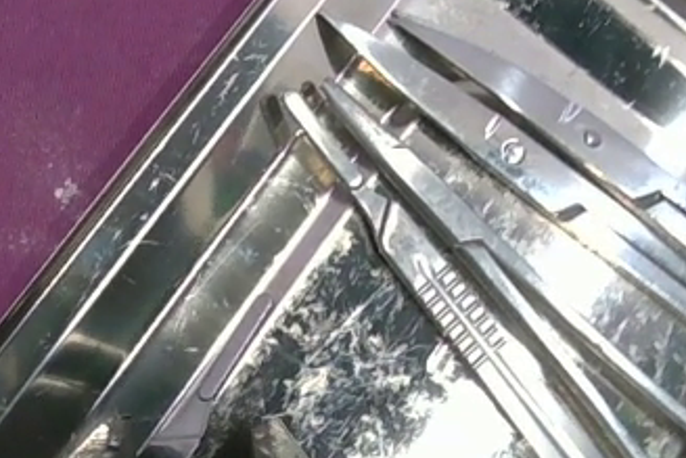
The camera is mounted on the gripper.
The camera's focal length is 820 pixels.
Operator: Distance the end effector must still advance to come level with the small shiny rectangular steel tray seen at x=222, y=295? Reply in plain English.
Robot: In the pointing direction, the distance still to close between the jaws and the small shiny rectangular steel tray seen at x=222, y=295 is 23 millimeters.
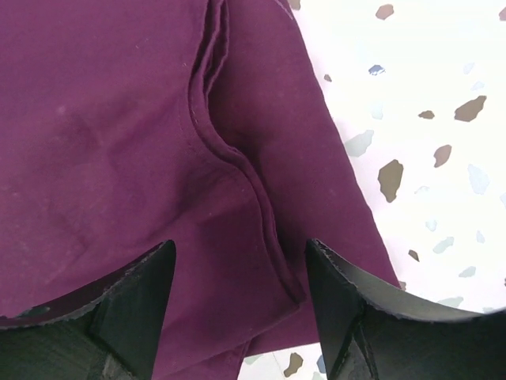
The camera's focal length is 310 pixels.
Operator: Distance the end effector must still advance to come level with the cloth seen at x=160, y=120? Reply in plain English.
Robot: In the pointing direction, the distance still to close between the jaws and the cloth seen at x=160, y=120 is 38 millimeters.
